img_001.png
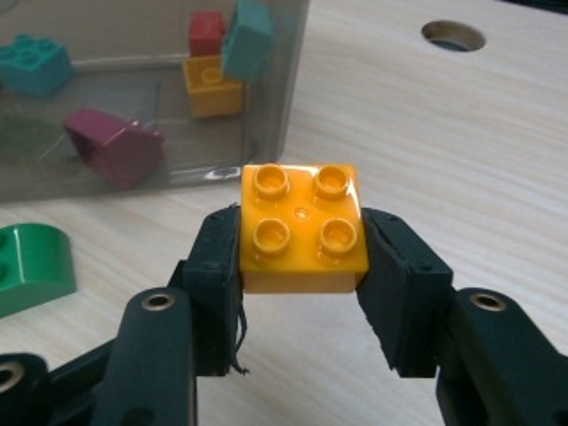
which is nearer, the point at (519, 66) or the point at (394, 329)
The closer one is the point at (394, 329).

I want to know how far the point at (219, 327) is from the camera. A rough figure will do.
Looks like 7 cm.

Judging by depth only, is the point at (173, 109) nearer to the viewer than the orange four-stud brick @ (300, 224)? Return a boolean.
False

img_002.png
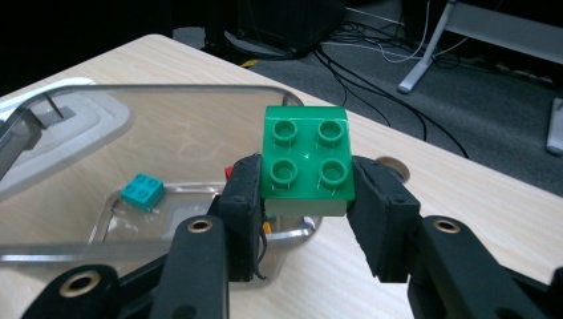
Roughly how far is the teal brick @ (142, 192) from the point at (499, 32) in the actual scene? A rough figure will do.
~197 cm

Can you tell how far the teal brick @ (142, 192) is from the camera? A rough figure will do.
It's 31 cm away.

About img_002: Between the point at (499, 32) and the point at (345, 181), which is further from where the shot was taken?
The point at (499, 32) is further away.

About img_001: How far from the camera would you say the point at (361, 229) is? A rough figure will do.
Approximately 10 cm.

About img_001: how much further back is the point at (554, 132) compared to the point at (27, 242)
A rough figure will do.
About 9 cm.

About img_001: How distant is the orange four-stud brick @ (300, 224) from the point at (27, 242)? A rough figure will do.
Estimated: 13 cm.

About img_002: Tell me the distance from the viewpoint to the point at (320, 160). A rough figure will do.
That's 10 cm.

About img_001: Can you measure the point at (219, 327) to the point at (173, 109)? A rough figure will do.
I get 11 cm.

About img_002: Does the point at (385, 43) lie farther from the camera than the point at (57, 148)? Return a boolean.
True

